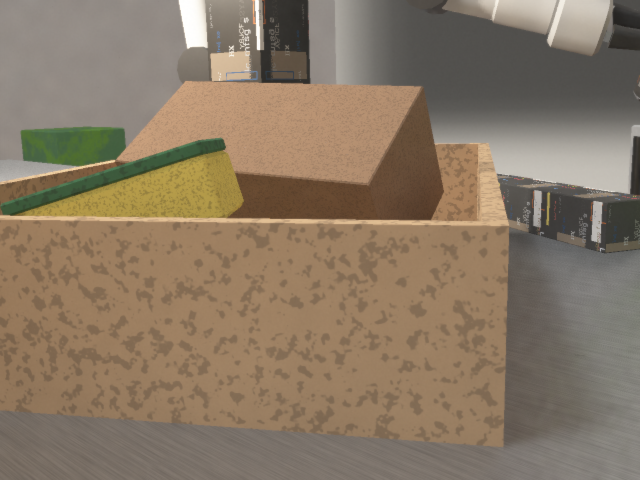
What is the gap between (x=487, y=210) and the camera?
0.259 meters

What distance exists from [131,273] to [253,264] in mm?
46

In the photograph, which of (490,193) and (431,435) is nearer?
(431,435)

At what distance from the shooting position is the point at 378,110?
418 millimetres

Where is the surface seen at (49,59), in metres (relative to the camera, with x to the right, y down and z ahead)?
(-1.353, -0.903, 3.646)

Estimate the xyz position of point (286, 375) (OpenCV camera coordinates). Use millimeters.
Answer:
(-12, 47, 254)

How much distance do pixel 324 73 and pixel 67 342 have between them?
5.579 meters

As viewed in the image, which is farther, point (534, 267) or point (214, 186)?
point (534, 267)

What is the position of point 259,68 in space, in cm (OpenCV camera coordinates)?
(-5.6, -15.8, 67.0)

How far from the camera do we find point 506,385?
0.294m

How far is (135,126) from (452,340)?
13.499ft

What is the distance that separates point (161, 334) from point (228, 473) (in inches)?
2.27

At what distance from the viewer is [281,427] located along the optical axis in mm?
259

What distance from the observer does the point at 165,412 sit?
26.7cm

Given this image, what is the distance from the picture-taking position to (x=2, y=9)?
341.5 cm

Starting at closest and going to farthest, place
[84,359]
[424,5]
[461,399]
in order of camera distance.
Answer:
[461,399]
[84,359]
[424,5]

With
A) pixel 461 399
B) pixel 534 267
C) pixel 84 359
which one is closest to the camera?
pixel 461 399

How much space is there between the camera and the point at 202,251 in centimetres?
25.2

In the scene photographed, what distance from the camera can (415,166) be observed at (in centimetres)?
42.8

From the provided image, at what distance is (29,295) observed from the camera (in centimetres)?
26.9

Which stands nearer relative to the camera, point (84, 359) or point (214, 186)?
point (84, 359)

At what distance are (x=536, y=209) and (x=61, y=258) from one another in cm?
42.7

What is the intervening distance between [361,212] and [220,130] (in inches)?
4.45
